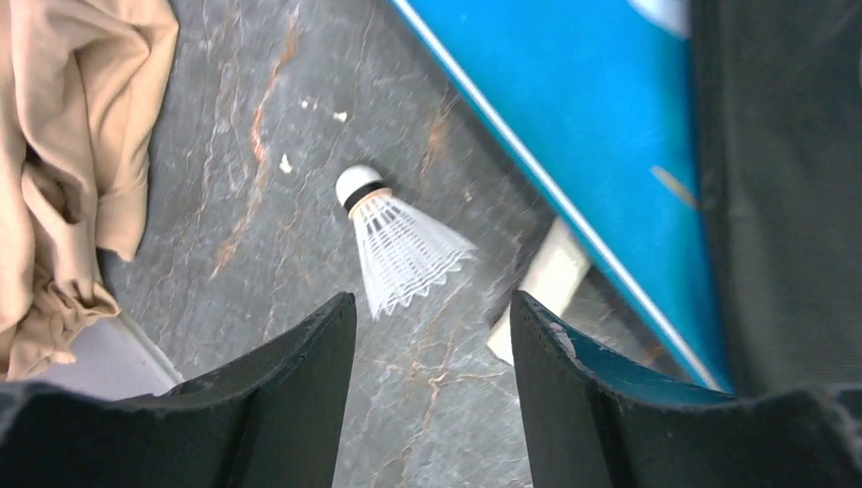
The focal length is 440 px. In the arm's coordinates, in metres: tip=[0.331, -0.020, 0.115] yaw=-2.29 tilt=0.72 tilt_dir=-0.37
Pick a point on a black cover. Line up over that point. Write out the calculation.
Black cover: at (777, 46)
Where the gripper would land: (485, 240)
Gap right in the image ≈ 0.114 m
Gap up in the image ≈ 0.087 m
Image right, in the arm's axes = (cos(yaw), sin(yaw)) = (cos(-2.29), sin(-2.29)) = (-0.659, -0.752)
Image up, in the arm's axes = (-sin(yaw), cos(yaw)) = (0.752, -0.659)
Move = gap right · image right + gap up · image up = 0.114 · (-0.659, -0.752) + 0.087 · (0.752, -0.659) = (-0.010, -0.143) m
Goal = tip + move = (0.331, -0.020) + (-0.010, -0.143) = (0.321, -0.163) m
Length of the move = √((-0.010)² + (-0.143)²) = 0.143 m
Already lined up (within 0.02 m)? 0.143 ≥ 0.02, so no
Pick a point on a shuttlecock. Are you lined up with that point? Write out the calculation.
Shuttlecock: at (414, 249)
Where the gripper would land: (485, 240)
Gap right in the image ≈ -0.041 m
Gap up in the image ≈ -0.007 m
Image right, in the arm's axes = (cos(yaw), sin(yaw)) = (cos(-2.29), sin(-2.29)) = (-0.659, -0.752)
Image up, in the arm's axes = (-sin(yaw), cos(yaw)) = (0.752, -0.659)
Move = gap right · image right + gap up · image up = -0.041 · (-0.659, -0.752) + (-0.007) · (0.752, -0.659) = (0.022, 0.035) m
Goal = tip + move = (0.331, -0.020) + (0.022, 0.035) = (0.353, 0.015) m
Length of the move = √(0.022² + 0.035²) = 0.041 m
Lined up (within 0.02 m)? 0.041 ≥ 0.02, so no
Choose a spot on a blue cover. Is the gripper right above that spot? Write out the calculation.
Blue cover: at (566, 68)
Where the gripper would land: (485, 240)
Gap right in the image ≈ 0.039 m
Gap up in the image ≈ 0.083 m
Image right, in the arm's axes = (cos(yaw), sin(yaw)) = (cos(-2.29), sin(-2.29)) = (-0.659, -0.752)
Image up, in the arm's axes = (-sin(yaw), cos(yaw)) = (0.752, -0.659)
Move = gap right · image right + gap up · image up = 0.039 · (-0.659, -0.752) + 0.083 · (0.752, -0.659) = (0.037, -0.084) m
Goal = tip + move = (0.331, -0.020) + (0.037, -0.084) = (0.368, -0.104) m
Length of the move = √(0.037² + (-0.084)²) = 0.092 m
Lined up (within 0.02 m)? 0.092 ≥ 0.02, so no
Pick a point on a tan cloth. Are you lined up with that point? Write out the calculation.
Tan cloth: at (79, 122)
Where the gripper would land: (485, 240)
Gap right in the image ≈ -0.229 m
Gap up in the image ≈ 0.066 m
Image right, in the arm's axes = (cos(yaw), sin(yaw)) = (cos(-2.29), sin(-2.29)) = (-0.659, -0.752)
Image up, in the arm's axes = (-sin(yaw), cos(yaw)) = (0.752, -0.659)
Move = gap right · image right + gap up · image up = -0.229 · (-0.659, -0.752) + 0.066 · (0.752, -0.659) = (0.201, 0.129) m
Goal = tip + move = (0.331, -0.020) + (0.201, 0.129) = (0.532, 0.109) m
Length of the move = √(0.201² + 0.129²) = 0.239 m
Lined up (within 0.02 m)? 0.239 ≥ 0.02, so no
